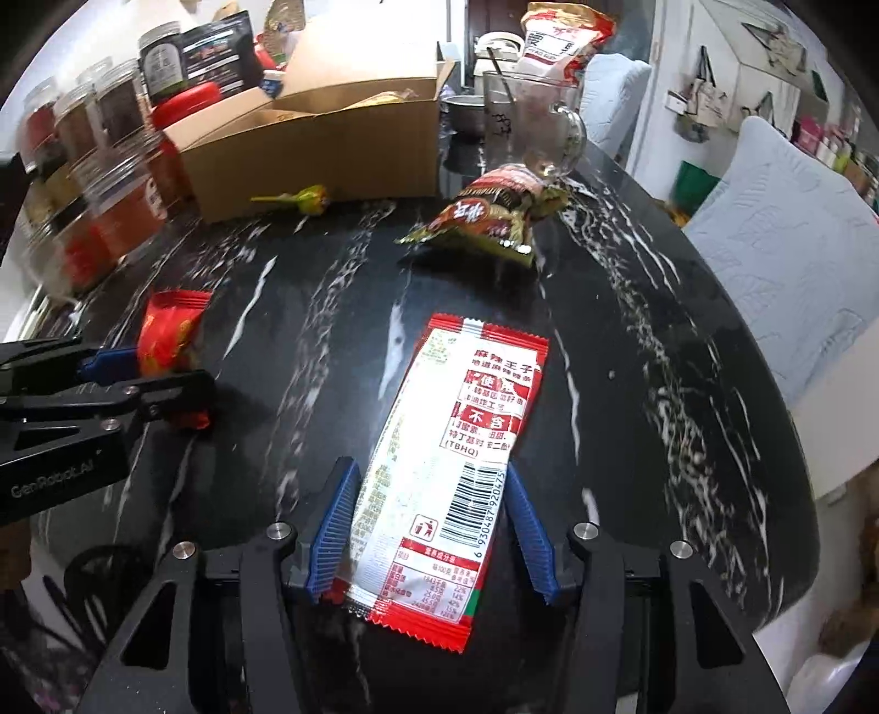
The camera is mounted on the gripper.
Someone sharing the camera's viewpoint is told to glance toward the cardboard box at (248, 145). With 12 o'clock straight ahead, should they glance nearer 3 o'clock or 9 o'clock?
Answer:
9 o'clock
Would turning the camera left swing it toward or away from the cardboard box at (248, 145)?
Answer:
toward
